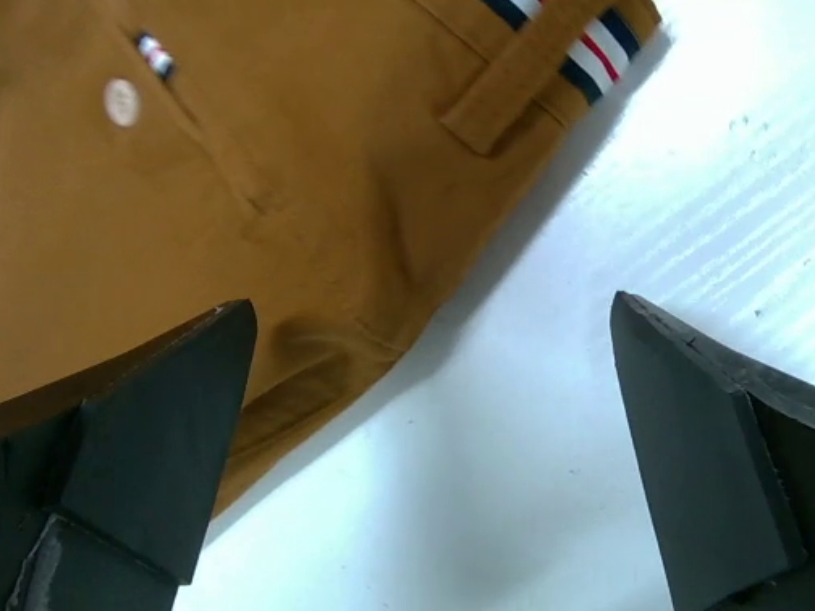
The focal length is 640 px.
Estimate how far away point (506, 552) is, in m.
0.178
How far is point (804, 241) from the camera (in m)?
0.147
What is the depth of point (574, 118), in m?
0.155
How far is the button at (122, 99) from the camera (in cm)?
19.9
